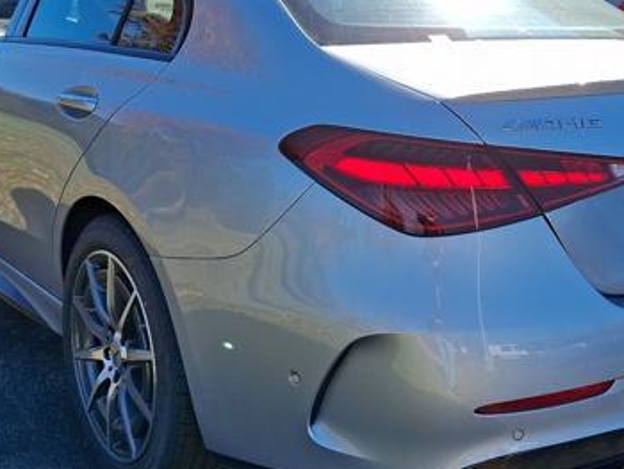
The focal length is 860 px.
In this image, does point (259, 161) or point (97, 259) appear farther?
point (97, 259)

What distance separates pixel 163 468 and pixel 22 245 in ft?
3.83

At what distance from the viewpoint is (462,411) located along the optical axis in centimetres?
167

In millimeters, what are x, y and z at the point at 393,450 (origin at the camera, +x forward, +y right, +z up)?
(1733, 161, -423)

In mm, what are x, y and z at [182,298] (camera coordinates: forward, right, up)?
(2122, -312, -153)

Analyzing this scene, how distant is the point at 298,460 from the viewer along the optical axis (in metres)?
1.90

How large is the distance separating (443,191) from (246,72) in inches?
25.1

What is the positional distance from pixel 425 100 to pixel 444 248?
302 millimetres

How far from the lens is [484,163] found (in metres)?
1.66

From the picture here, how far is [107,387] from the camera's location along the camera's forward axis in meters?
2.62

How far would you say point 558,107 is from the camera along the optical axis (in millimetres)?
1743

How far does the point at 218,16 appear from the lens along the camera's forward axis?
7.25 feet

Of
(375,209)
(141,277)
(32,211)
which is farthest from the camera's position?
(32,211)

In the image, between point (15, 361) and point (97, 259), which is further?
point (15, 361)

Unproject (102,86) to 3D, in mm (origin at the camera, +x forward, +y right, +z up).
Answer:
(2525, -612, 434)

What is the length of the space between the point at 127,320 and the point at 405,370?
107cm

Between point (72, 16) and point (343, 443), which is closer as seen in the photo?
point (343, 443)

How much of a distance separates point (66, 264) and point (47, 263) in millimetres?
162

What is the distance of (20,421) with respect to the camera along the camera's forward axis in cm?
297

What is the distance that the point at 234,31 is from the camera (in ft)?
7.02

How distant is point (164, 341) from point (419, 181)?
0.90 metres

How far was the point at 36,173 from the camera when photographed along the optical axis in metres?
2.86

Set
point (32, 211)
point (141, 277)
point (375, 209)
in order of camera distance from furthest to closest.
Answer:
point (32, 211)
point (141, 277)
point (375, 209)
